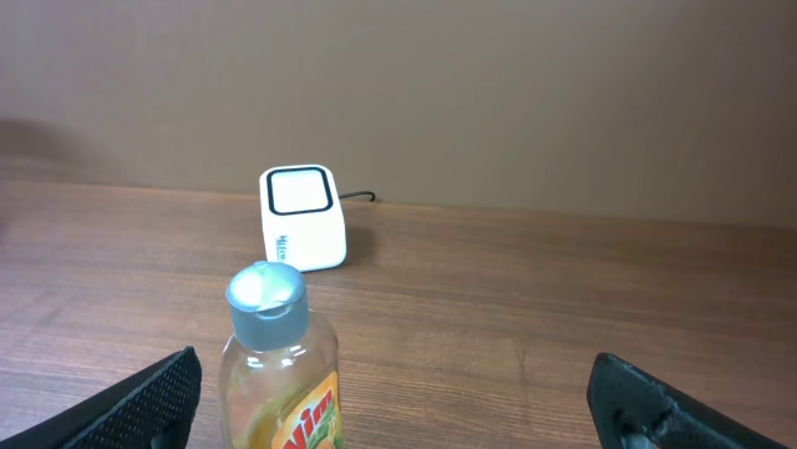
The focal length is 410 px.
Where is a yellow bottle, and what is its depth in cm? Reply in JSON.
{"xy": [278, 376], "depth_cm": 16.2}
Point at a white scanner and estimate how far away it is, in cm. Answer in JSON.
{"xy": [300, 201], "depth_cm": 46.9}
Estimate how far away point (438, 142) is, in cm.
58.2
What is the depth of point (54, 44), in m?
0.60
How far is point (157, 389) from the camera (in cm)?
7.8
